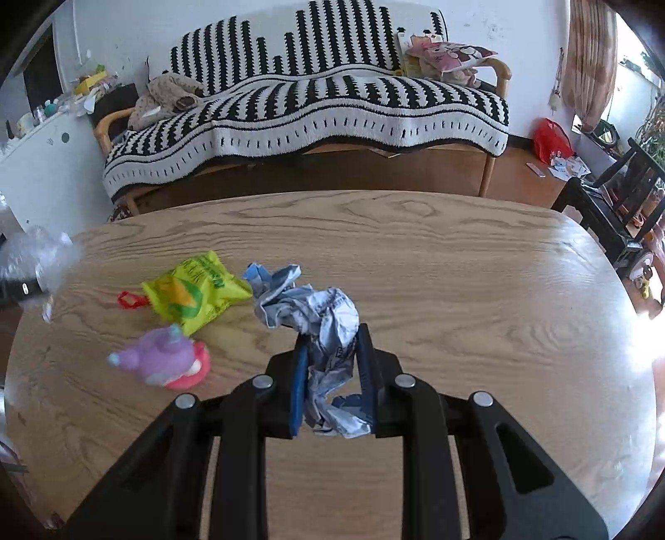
Tell which is farther away: point x=482, y=99 or point x=124, y=275.
Point x=482, y=99
Find the distance between point x=389, y=285 and point x=446, y=88. Answer in millimetres. Roughly is fine.
854 millimeters
Nearer to camera: point x=446, y=88, or point x=389, y=285?
Point x=389, y=285
Give me the depth of point x=202, y=418. Answer in millimetres. Roughly is fine.
61 millimeters
Could you estimate how far point x=245, y=258 is from the camera, in millimetres? Roughly is fine.
263 millimeters
Give me the depth of point x=508, y=367. Answer in millimetres. Roughly is fine.
166 millimeters
how far is point x=482, y=99 from point x=202, y=418 in real life
Answer in millimetres. Roughly is fine.
1050 millimeters
What's the as-the-crow-flies distance from point x=245, y=258 to point x=124, y=275, in millimetres? Roughly is fine.
195 millimeters
